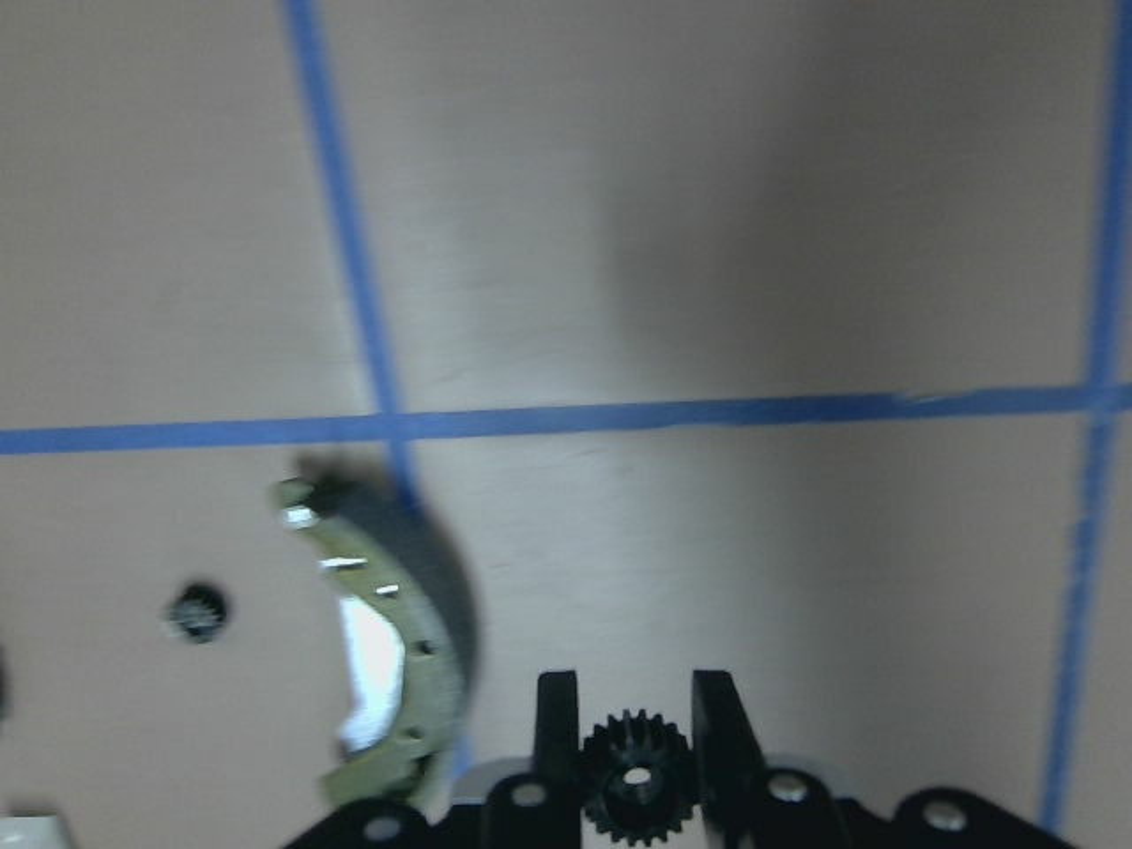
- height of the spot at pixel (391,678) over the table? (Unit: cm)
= 1.8
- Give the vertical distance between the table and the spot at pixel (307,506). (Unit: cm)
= 1.8
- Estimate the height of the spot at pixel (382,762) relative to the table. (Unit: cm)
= 1.9
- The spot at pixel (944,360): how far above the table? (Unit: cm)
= 0.0
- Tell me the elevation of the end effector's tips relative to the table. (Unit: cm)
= 13.4
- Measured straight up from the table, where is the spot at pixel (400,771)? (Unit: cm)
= 2.0
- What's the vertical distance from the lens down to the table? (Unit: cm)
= 26.1
